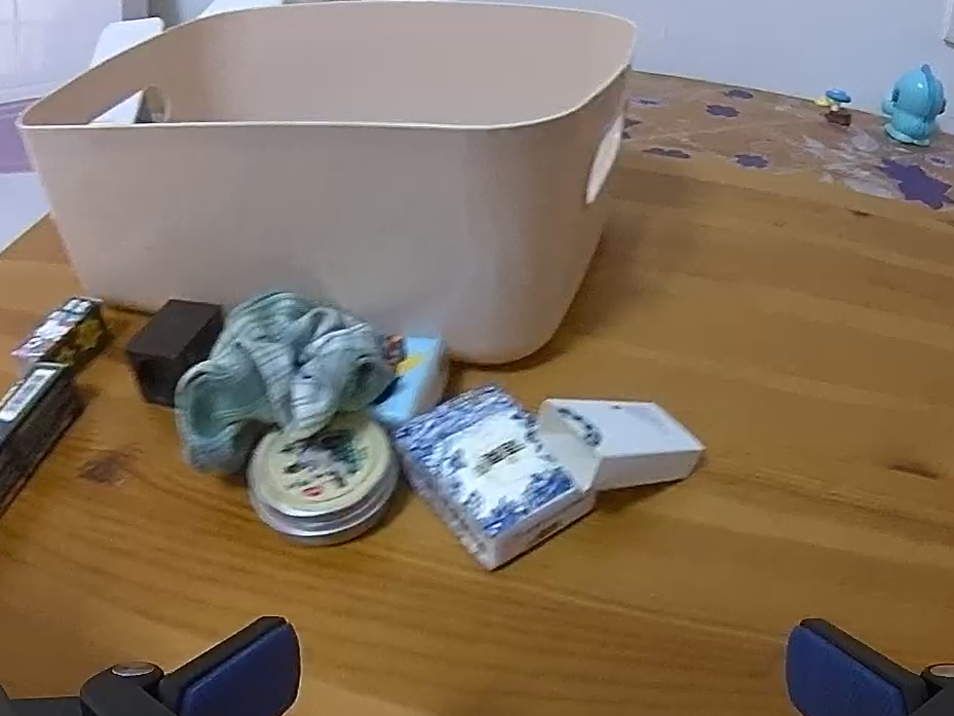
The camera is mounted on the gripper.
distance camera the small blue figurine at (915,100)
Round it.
22 in
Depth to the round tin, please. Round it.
10 in
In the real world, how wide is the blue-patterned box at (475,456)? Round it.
2 in
